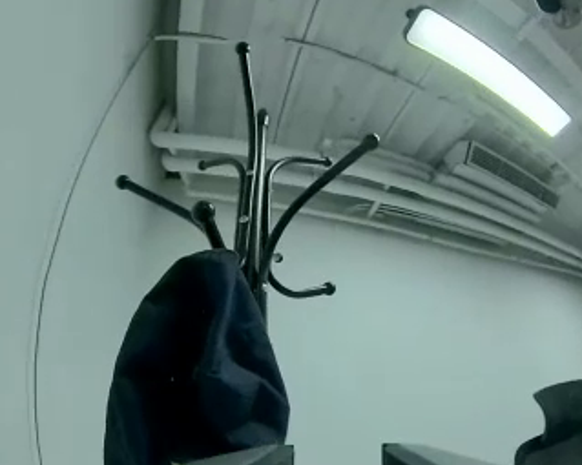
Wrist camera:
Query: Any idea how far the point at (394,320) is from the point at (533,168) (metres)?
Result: 1.89m
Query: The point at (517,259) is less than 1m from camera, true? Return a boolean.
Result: false
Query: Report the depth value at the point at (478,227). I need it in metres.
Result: 2.09m
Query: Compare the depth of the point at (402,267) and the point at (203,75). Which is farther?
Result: the point at (402,267)
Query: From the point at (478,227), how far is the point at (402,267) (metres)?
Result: 0.86m
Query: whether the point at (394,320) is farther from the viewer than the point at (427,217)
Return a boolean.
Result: false
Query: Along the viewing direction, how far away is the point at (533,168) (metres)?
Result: 1.94m
